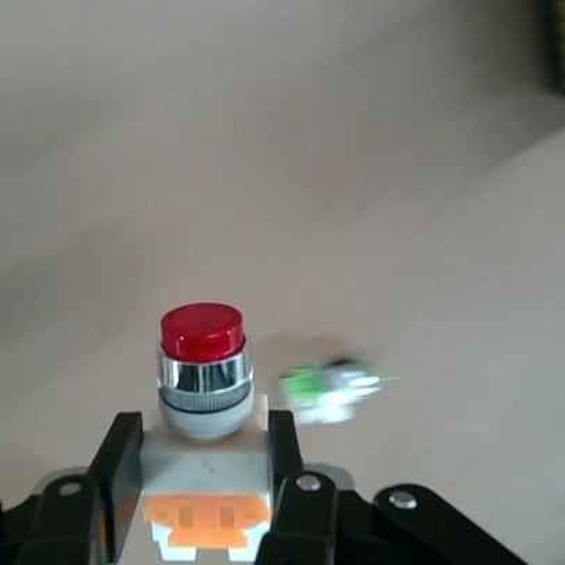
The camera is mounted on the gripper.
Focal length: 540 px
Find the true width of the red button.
2.2 cm
